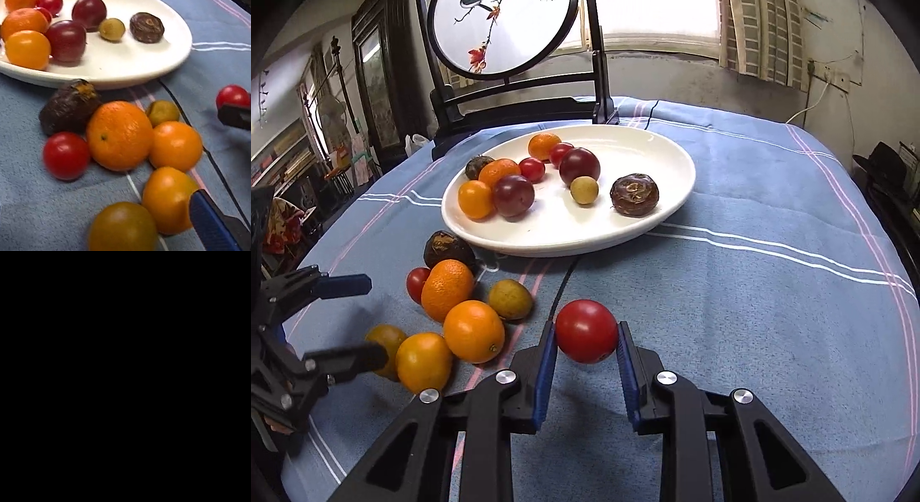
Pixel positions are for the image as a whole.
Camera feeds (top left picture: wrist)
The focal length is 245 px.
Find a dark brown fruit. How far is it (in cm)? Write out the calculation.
Location: (69, 107)
Opposite edges: (50, 97), (87, 122)
Apparent size = √((87 - 50)² + (122 - 97)²) = 45 px
Actual size ≈ 2.9 cm
Depth = focal length · actual size / apparent size = 245 · 2.9 / 45 = 15.8 cm
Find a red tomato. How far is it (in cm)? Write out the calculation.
Location: (66, 156)
Opposite edges: (54, 178), (76, 134)
Apparent size = √((76 - 54)² + (178 - 134)²) = 49 px
Actual size ≈ 3.0 cm
Depth = focal length · actual size / apparent size = 245 · 3.0 / 49 = 15.0 cm
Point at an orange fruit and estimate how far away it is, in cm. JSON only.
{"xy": [167, 198], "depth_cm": 12.6}
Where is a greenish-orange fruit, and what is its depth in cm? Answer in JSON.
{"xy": [122, 238], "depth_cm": 10.8}
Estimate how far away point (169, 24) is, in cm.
27.7
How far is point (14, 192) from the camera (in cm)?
14.4
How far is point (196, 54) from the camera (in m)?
0.28
